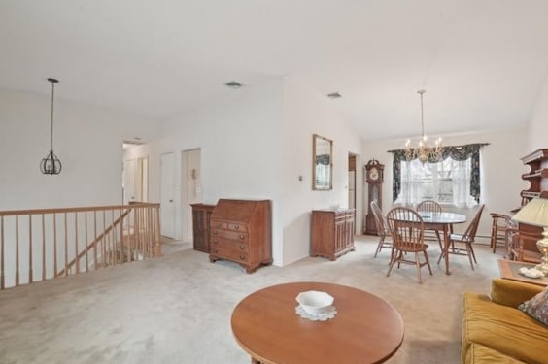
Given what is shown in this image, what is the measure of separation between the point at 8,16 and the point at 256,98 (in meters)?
2.69

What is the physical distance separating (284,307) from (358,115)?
4.65 meters

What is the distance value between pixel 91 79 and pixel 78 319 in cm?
337

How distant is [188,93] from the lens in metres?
4.56

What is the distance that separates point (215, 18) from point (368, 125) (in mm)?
4112

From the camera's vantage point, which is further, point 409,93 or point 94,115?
point 94,115

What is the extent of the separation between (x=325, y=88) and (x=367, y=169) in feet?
9.25

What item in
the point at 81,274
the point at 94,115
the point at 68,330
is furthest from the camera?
the point at 94,115

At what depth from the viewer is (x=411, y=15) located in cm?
238

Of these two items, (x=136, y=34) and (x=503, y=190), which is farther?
(x=503, y=190)

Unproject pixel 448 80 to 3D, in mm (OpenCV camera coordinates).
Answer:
(2601, -1516, 3685)

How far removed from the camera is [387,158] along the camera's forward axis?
6.15 meters

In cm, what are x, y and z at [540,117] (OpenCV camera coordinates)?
(422, -101, 382)

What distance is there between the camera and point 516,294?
1.54m

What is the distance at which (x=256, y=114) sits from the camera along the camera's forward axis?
409 centimetres

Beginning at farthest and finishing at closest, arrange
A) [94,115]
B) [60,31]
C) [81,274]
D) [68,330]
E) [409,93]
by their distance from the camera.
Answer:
[94,115] → [409,93] → [81,274] → [60,31] → [68,330]

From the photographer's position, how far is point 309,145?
4332 millimetres

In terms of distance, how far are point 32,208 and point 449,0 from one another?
20.7ft

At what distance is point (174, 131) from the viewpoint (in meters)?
5.76

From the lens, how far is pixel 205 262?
154 inches

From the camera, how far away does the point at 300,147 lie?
4.11m

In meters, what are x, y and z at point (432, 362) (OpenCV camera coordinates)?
(1.06, 1.20, 1.60)

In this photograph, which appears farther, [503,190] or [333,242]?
[503,190]
